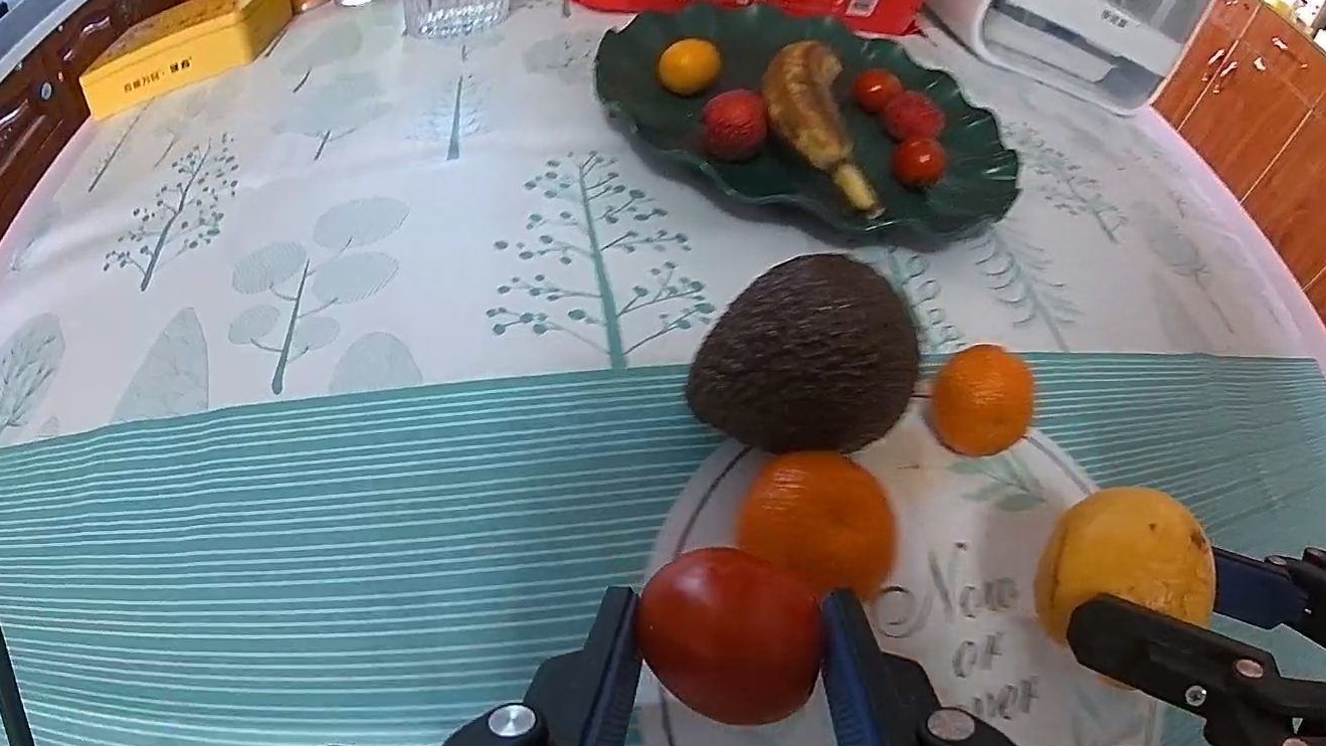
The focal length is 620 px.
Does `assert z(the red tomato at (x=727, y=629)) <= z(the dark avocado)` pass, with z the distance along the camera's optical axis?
Yes
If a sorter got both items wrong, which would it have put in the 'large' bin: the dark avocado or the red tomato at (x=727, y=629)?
The red tomato
